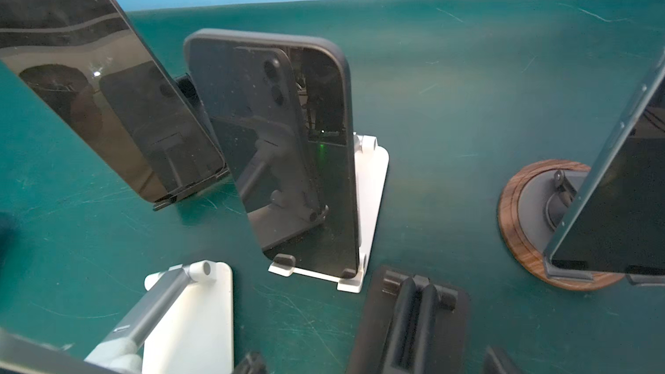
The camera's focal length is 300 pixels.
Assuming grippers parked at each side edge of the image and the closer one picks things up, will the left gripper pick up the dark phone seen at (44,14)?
yes
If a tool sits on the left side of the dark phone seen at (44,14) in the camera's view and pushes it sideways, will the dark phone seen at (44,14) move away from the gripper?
no
